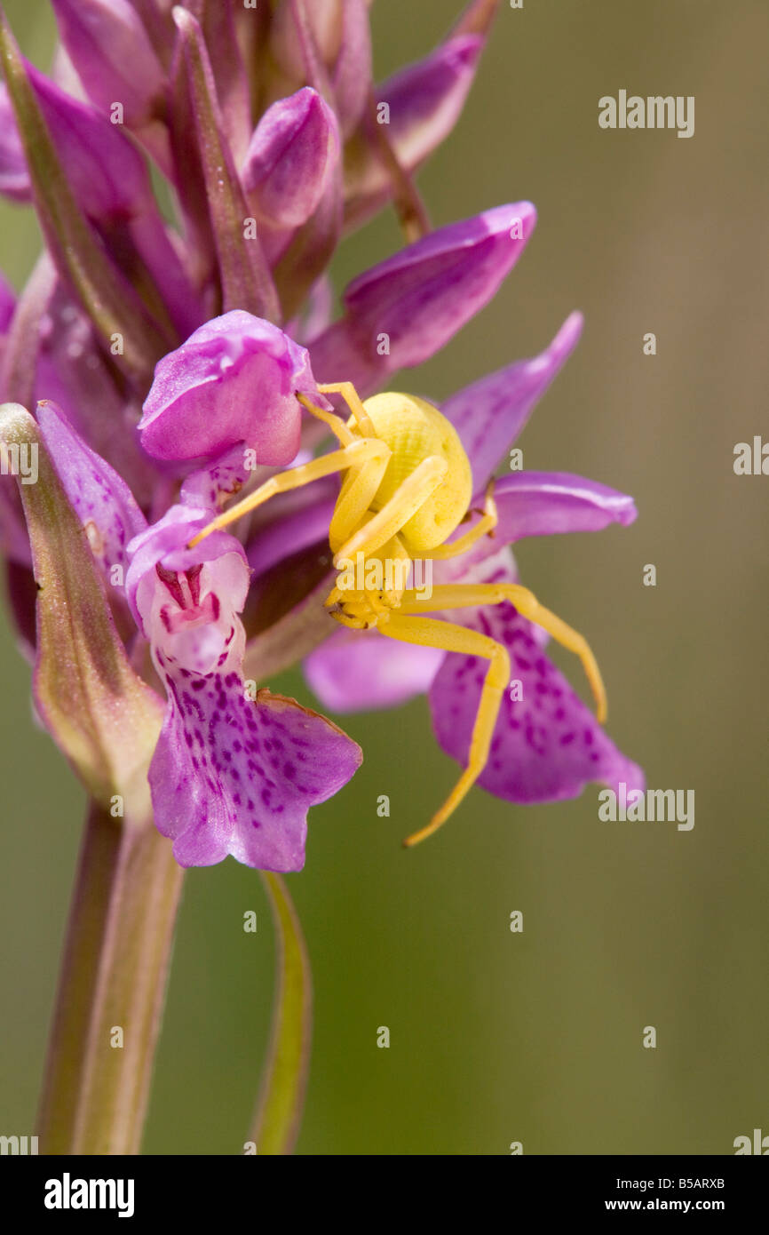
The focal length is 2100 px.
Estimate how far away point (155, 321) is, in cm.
8.1
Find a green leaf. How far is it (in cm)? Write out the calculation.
Pixel: (287, 1029)
Edge pixels: (281, 1152), (284, 880)
Size in pixels = √((284 - 281)² + (1152 - 880)²) = 272 px
Physical size ≈ 1.1 cm
Depth = focal length × physical size / size in pixels = 2100 × 1.1 / 272 = 8.5 cm
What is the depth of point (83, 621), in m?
0.073
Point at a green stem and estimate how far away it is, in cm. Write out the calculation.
Pixel: (109, 991)
Edge pixels: (86, 1151), (133, 823)
Size in pixels = √((133 - 86)² + (1151 - 823)²) = 331 px
Physical size ≈ 1.3 cm
Depth = focal length × physical size / size in pixels = 2100 × 1.3 / 331 = 8.2 cm
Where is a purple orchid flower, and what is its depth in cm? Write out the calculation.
Pixel: (196, 609)
Edge pixels: (177, 352), (246, 861)
Size in pixels = √((246 - 177)² + (861 - 352)²) = 514 px
Physical size ≈ 1.8 cm
Depth = focal length × physical size / size in pixels = 2100 × 1.8 / 514 = 7.4 cm
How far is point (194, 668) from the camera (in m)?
0.077
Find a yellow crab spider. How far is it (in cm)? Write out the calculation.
Pixel: (405, 530)
Edge pixels: (328, 386), (487, 756)
Size in pixels = √((487 - 328)² + (756 - 386)²) = 403 px
Physical size ≈ 1.5 cm
Depth = focal length × physical size / size in pixels = 2100 × 1.5 / 403 = 7.8 cm
